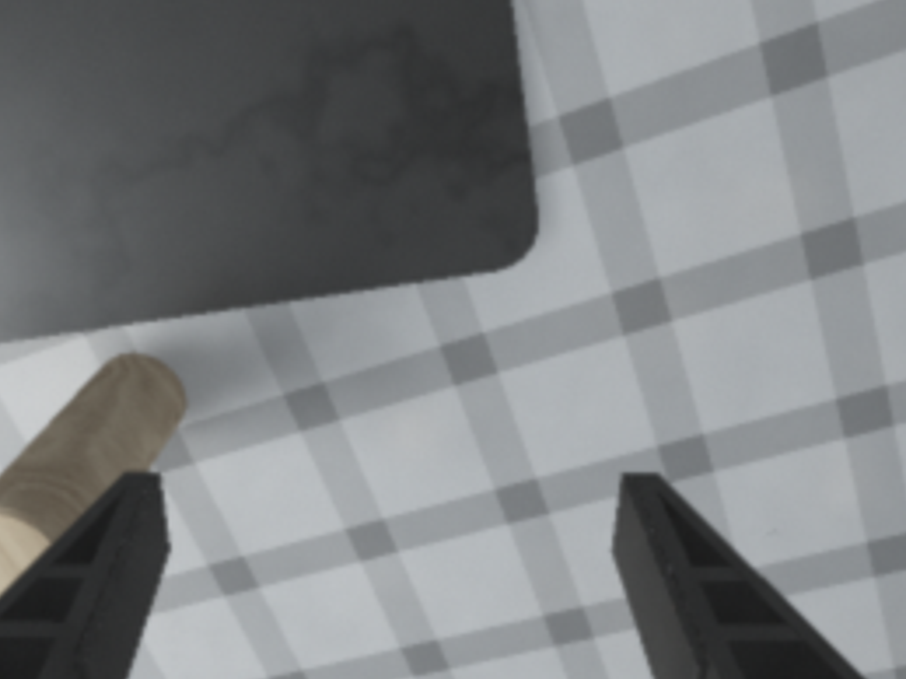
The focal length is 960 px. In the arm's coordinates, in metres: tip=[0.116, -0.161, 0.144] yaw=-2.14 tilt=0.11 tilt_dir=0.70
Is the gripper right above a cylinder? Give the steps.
Cylinder: pixel (68, 470)
Spot straight below the gripper: (447, 230)
Offset right in the picture ≈ -0.079 m
Offset up in the picture ≈ -0.040 m
Picture right, in the arm's axes = (cos(yaw), sin(yaw)) = (cos(-2.14), sin(-2.14)) = (-0.539, -0.842)
Picture up, in the arm's axes = (-sin(yaw), cos(yaw)) = (0.842, -0.539)
Move = offset right × picture right + offset up × picture up = -0.079 × (-0.539, -0.842) + (-0.040) × (0.842, -0.539) = (0.009, 0.088) m
New position = tip + move = (0.116, -0.161) + (0.009, 0.088) = (0.125, -0.073) m
Distance to move = √(0.009² + 0.088²) = 0.088 m
Lined up (within 0.02 m)? 0.088 ≥ 0.02, so no
